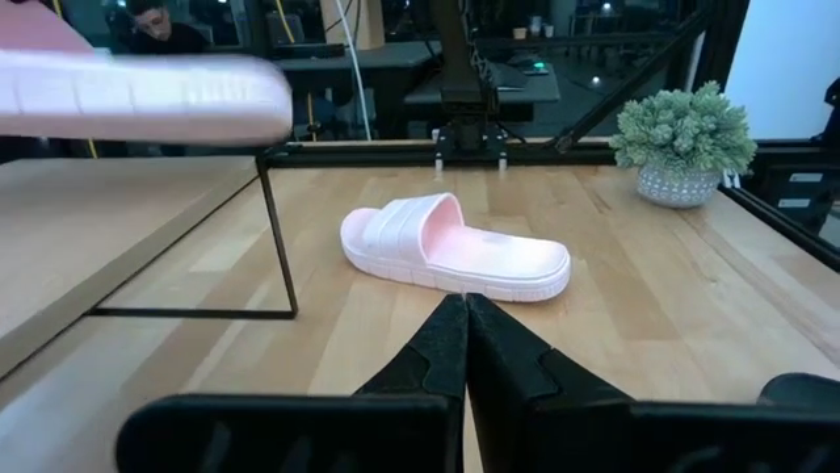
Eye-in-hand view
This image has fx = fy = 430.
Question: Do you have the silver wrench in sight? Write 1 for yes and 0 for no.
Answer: 0

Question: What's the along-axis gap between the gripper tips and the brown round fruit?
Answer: Not found

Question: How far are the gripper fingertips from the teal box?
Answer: No teal box in view

